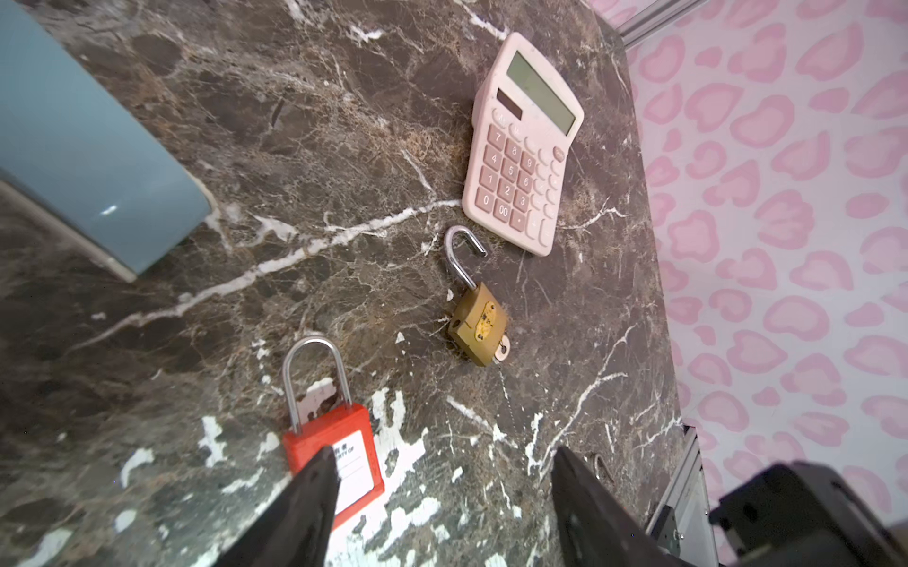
1. Ranking the objects by how close they appear to the image's bottom edge, closest first, does the brass padlock near (477,323) rank above the red padlock near (342,430)?
No.
2. If the robot pushed the pink calculator sideways toward the red padlock near (342,430), would it push to the left or right, as seen by the camera?
Left.
3. With a dark bar growing down from the image's top, would the pink calculator stay uncovered longer than the red padlock near (342,430)?
No.
4. If you convert top-origin pixel y to y-up coordinates using y' = height - y, which has the larger y', the brass padlock near (477,323) or the pink calculator?
The pink calculator.
5. For someone facing the camera, would it be right to tell them the pink calculator is on their left compared to the red padlock near (342,430)?
Yes.
